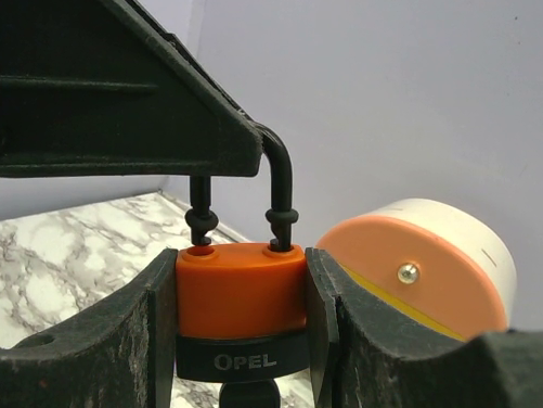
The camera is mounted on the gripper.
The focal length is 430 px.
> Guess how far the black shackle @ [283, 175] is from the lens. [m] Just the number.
0.132
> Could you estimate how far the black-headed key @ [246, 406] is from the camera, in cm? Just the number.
14.6
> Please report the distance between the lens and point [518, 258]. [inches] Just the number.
23.4
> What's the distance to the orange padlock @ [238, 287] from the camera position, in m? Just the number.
0.130
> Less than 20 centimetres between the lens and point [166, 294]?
yes
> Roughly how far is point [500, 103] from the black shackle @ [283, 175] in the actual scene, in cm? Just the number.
55.0
